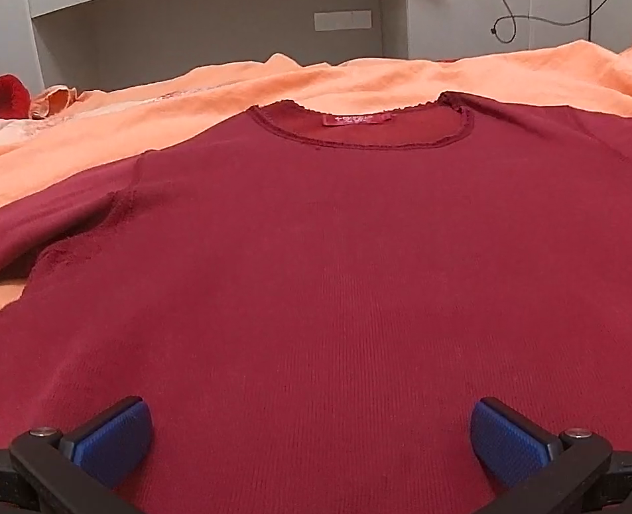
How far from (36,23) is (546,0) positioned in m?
1.882

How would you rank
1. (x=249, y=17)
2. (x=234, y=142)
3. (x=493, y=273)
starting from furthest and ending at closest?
1. (x=249, y=17)
2. (x=234, y=142)
3. (x=493, y=273)

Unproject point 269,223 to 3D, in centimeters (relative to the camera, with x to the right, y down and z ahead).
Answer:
(-2.5, -1.8, 27.0)

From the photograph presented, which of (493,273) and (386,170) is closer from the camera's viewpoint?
(493,273)

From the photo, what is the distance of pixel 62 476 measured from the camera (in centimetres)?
7.3

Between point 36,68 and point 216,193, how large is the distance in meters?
1.732

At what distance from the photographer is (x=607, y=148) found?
0.328 meters

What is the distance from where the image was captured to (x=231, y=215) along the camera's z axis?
0.282 meters

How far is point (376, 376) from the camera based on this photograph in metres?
0.165

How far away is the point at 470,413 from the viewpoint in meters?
0.146

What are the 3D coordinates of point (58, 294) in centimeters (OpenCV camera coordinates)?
(-12.4, 1.6, 21.8)

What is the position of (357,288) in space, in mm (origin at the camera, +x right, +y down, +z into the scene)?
(18, 13, 210)

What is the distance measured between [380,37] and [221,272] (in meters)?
2.119

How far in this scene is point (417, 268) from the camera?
22.1 cm

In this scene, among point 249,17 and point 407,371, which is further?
point 249,17

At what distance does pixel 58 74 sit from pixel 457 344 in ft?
6.577

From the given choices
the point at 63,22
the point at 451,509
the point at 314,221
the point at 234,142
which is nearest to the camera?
the point at 451,509

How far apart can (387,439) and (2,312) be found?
0.177 metres

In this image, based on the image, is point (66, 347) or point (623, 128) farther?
point (623, 128)

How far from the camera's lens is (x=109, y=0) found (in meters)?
1.876

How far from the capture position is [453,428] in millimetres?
142

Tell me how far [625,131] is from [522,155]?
4.34 inches

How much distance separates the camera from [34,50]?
1526mm
